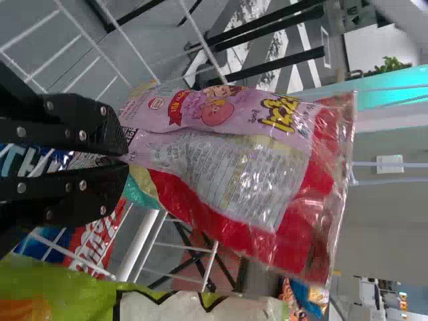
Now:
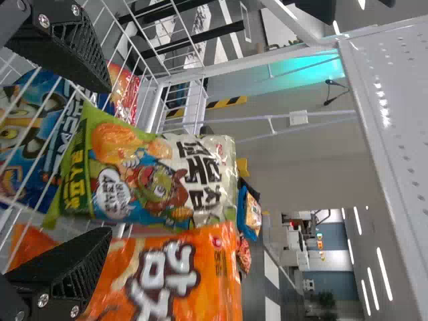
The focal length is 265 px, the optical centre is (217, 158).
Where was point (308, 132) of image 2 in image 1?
[401, 186]
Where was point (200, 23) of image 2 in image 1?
[275, 50]
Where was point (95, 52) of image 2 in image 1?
moved
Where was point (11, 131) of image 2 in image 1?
out of view
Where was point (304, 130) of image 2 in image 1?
[395, 184]
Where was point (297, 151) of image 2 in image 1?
[386, 209]
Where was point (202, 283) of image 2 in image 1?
out of view
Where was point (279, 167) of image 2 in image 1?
[358, 226]
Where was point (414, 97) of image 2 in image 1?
out of view
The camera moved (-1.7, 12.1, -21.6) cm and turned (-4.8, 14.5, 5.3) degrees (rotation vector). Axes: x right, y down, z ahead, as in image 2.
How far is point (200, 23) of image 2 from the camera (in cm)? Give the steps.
In image 1: (275, 50)
Lens distortion: small
With the camera's turn undone = (275, 50) rotated by (4.8, -14.5, -5.3) degrees = (197, 23)
Shift in x = 197 - 200 = -3 px, too small to triangulate
Estimated depth: about 363.5 cm
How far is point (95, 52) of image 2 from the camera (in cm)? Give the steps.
In image 1: it moved, so can't triangulate
Estimated depth: about 12.7 cm
